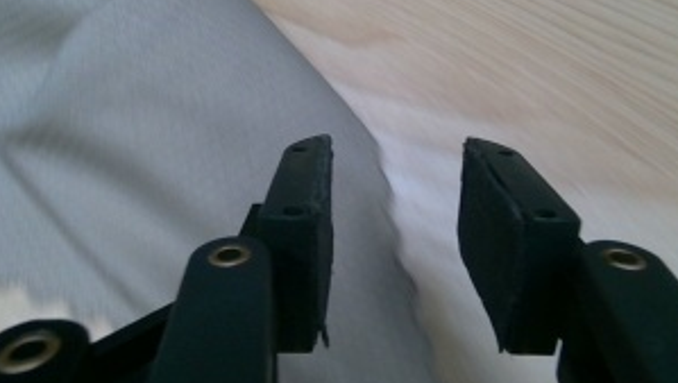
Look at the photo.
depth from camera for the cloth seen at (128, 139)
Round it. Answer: Approx. 0.12 metres
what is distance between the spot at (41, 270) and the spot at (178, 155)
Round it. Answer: Approx. 0.06 metres
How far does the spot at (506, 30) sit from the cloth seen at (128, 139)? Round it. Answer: Approx. 0.12 metres
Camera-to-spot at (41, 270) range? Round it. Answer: Approx. 0.14 metres
